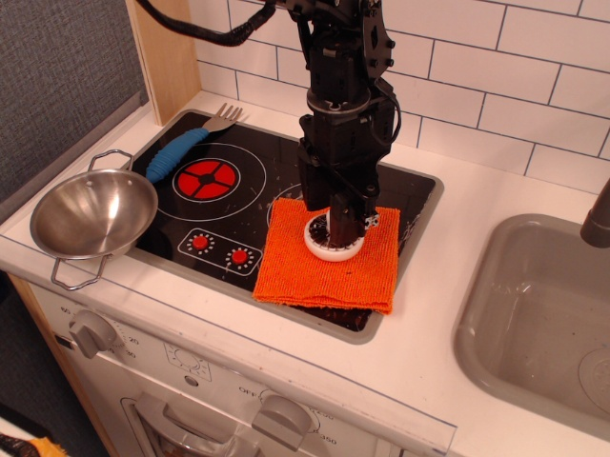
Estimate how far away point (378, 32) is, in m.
0.331
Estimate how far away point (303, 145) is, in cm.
43.4
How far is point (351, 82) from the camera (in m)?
0.340
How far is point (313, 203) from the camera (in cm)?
44.4
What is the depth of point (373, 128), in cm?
37.3
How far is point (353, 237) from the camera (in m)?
0.416
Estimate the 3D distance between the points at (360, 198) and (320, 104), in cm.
6.8
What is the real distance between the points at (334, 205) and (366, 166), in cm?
3.4
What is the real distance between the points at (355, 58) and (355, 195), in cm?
8.8
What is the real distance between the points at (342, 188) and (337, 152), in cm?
2.9
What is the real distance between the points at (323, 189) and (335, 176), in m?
0.039
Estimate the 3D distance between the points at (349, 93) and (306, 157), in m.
0.082
